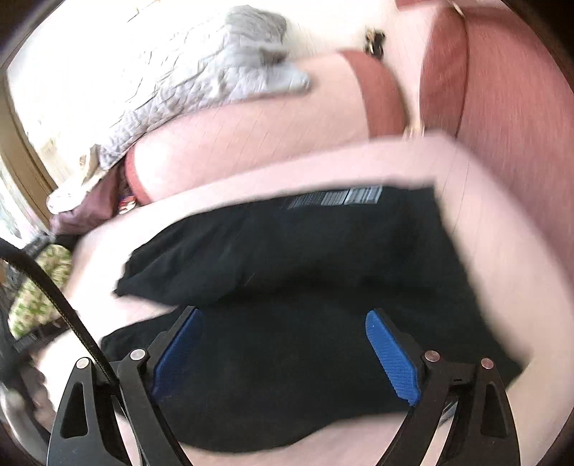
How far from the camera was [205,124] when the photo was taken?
453 millimetres

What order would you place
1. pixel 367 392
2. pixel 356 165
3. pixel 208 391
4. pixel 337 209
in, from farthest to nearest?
pixel 356 165 → pixel 337 209 → pixel 208 391 → pixel 367 392

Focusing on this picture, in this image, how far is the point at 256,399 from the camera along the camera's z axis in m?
0.157

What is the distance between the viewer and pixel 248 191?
1.326 feet

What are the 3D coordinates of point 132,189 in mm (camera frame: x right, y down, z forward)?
(-489, -187, 569)

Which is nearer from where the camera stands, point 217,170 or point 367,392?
point 367,392

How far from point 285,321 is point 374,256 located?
0.108 m

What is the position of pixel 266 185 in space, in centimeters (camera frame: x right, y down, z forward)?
(-3.3, -11.4, 39.7)

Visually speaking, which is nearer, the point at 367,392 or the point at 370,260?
the point at 367,392

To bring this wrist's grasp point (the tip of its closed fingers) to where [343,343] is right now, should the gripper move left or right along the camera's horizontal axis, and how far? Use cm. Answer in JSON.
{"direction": "right", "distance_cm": 5.0}

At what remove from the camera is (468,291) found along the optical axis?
0.503 feet

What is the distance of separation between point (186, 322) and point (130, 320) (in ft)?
0.909

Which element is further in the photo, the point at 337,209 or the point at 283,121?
the point at 283,121

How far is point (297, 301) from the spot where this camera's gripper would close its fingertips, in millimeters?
89

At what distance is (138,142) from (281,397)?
2.333ft

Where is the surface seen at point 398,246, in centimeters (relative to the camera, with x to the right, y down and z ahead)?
(11.6, -0.1, 20.3)

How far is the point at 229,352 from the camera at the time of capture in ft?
0.642

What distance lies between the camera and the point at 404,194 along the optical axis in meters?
0.239

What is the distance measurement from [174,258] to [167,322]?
95 millimetres

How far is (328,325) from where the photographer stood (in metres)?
0.188

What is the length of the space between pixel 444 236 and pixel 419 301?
0.086 m

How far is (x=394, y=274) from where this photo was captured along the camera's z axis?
0.196m

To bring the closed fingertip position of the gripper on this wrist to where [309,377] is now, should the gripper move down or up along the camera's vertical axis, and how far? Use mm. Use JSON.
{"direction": "down", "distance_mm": 72}

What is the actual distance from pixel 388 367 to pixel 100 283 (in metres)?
0.555

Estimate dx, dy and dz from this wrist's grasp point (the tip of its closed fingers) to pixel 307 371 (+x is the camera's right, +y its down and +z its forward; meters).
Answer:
(0.019, 0.068, 0.035)

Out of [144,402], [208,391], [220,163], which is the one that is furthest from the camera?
[220,163]

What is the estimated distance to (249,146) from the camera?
483mm
